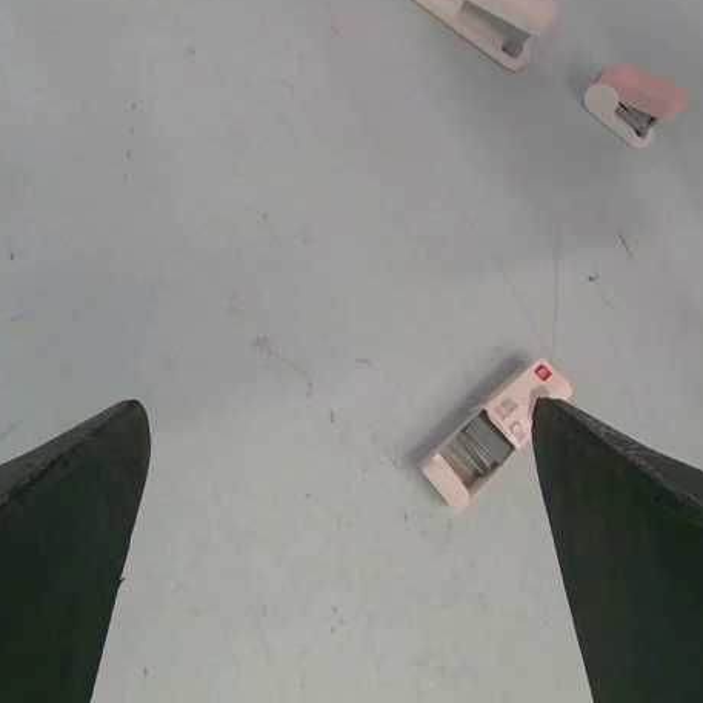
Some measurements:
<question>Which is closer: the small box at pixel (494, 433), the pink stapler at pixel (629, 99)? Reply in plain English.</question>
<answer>the small box</answer>
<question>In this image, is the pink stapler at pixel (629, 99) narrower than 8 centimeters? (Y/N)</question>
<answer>Y</answer>
